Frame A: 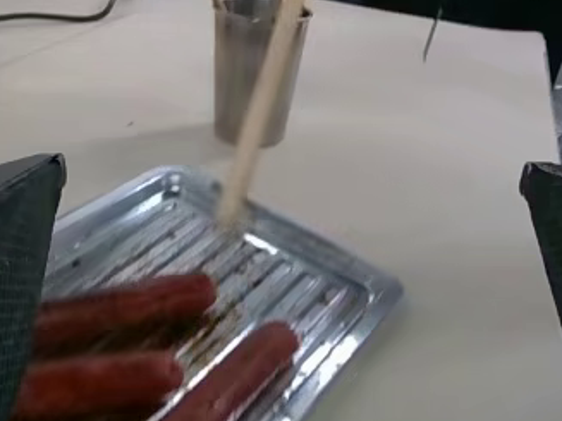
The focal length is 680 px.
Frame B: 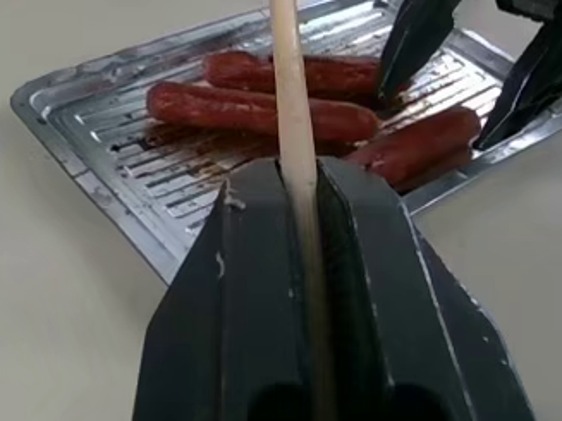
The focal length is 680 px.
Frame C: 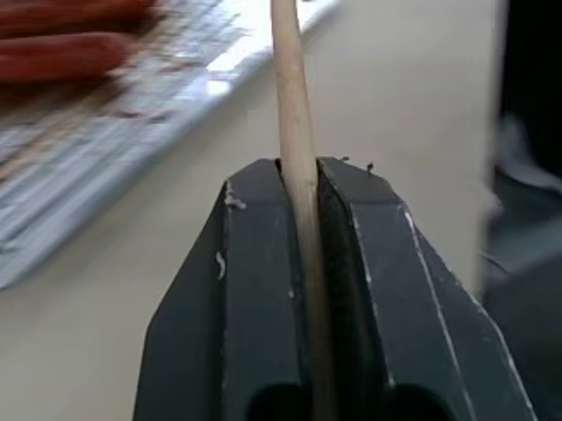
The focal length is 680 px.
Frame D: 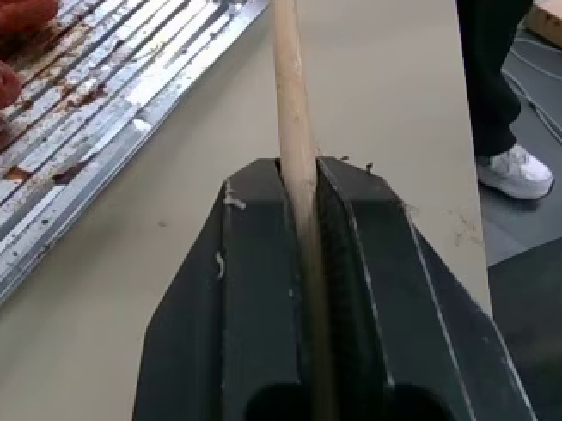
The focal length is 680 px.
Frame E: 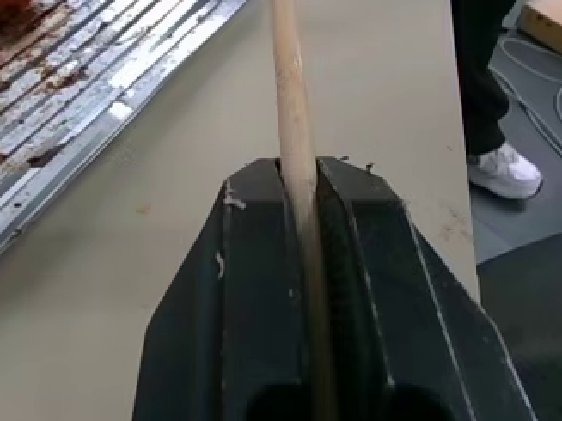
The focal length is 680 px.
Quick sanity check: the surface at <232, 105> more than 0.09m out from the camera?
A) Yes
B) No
A)
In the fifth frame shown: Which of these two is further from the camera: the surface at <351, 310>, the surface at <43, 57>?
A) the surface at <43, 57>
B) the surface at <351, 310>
A)
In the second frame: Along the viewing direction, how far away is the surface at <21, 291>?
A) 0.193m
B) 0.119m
A)
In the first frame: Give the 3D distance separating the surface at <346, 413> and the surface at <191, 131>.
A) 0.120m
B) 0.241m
B)
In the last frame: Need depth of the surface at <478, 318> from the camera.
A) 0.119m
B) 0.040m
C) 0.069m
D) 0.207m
C)
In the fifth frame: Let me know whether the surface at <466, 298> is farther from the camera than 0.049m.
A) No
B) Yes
B)
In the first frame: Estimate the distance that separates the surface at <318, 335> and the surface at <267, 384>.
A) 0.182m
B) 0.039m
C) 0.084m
B)
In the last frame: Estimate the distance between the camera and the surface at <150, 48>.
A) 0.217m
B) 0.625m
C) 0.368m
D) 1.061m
A)
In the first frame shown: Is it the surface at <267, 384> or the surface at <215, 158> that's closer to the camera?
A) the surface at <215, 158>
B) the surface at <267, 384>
B)
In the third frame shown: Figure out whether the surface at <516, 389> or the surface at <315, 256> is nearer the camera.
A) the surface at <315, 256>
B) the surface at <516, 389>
B)
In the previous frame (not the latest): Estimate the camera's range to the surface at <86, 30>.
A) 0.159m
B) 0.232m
B)
